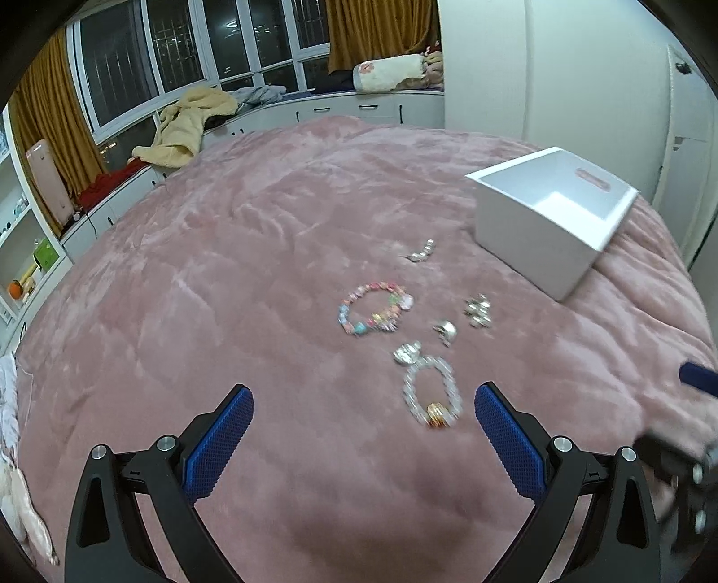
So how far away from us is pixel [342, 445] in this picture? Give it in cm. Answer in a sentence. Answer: From the viewpoint of this photo, pixel [342, 445] is 22.1 centimetres away.
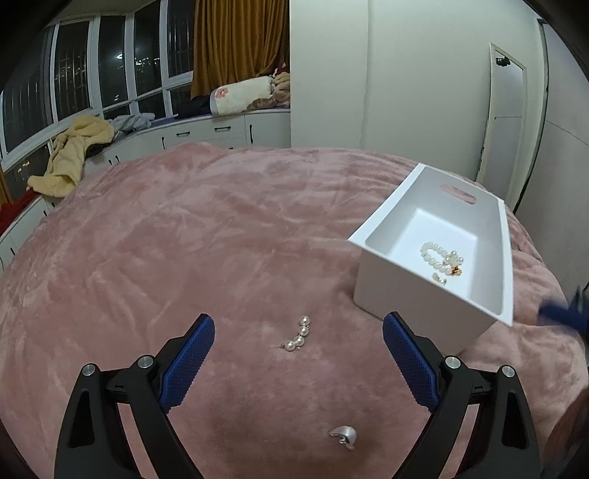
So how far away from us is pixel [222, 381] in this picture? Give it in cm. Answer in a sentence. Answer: From the viewpoint of this photo, pixel [222, 381] is 19.1 centimetres away.
